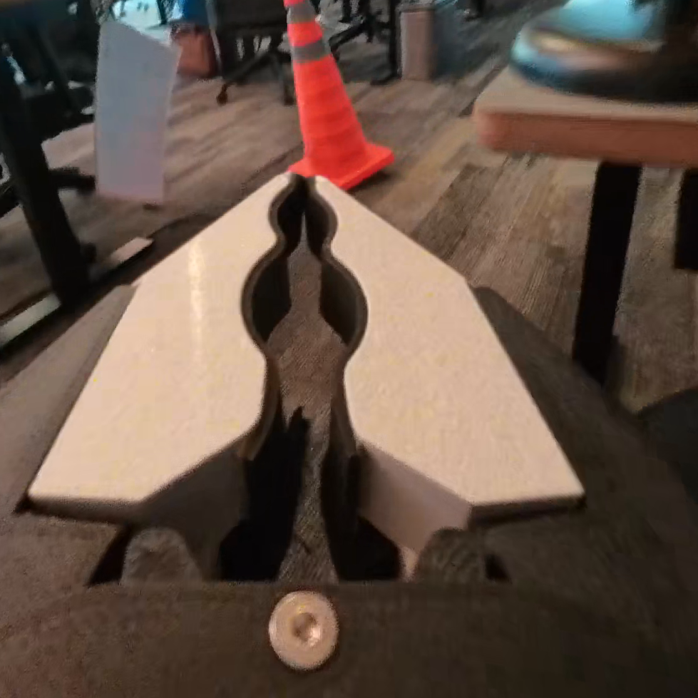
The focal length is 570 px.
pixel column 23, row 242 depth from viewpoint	180 cm
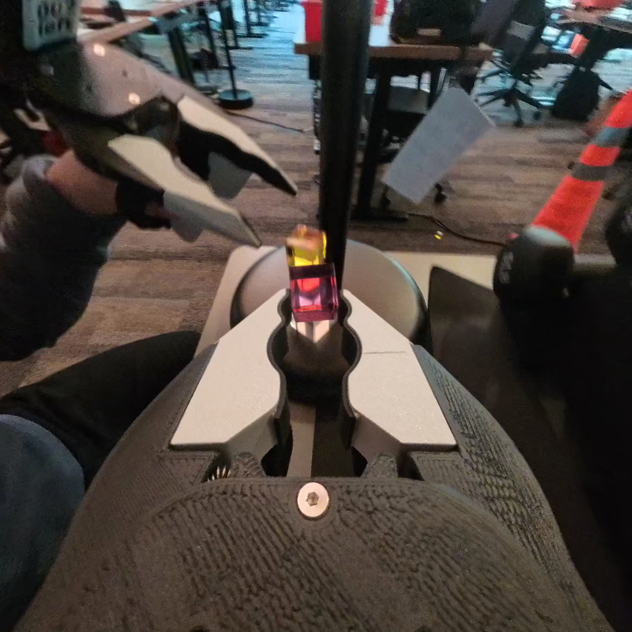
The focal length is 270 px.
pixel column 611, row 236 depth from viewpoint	19 cm
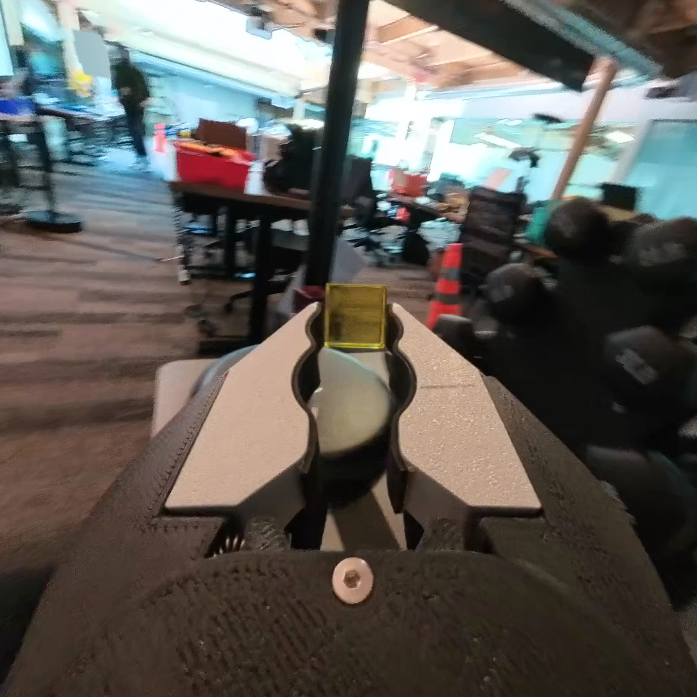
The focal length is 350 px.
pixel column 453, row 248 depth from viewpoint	163 cm
